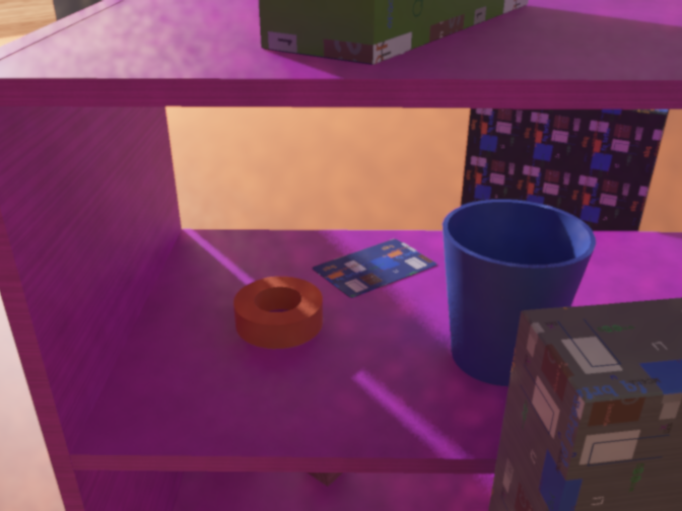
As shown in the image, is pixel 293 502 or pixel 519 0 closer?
pixel 519 0

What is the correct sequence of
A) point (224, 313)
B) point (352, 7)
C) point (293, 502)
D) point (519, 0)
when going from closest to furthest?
1. point (352, 7)
2. point (519, 0)
3. point (224, 313)
4. point (293, 502)

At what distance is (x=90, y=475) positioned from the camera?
370 millimetres

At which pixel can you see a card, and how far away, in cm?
(372,268), 51.0 cm

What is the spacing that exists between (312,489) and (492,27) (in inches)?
16.14

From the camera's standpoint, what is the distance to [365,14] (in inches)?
10.03

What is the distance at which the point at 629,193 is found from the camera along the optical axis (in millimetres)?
619

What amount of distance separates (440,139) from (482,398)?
108.6cm

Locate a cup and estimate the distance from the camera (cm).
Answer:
(506,286), 34.5 cm

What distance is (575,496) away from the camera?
232 millimetres

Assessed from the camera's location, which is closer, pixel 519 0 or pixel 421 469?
pixel 421 469

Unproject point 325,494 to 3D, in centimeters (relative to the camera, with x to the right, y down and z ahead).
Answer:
(-1.4, 20.7, 56.3)

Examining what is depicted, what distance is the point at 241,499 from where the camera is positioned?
558 millimetres

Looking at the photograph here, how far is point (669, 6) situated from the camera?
1.310 ft

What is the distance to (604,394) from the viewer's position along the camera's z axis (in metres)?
0.21

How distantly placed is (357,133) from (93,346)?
1128 millimetres

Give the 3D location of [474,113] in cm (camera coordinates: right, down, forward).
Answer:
(13.5, -14.4, 65.8)

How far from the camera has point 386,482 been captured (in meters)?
0.57

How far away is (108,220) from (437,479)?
36.6 cm
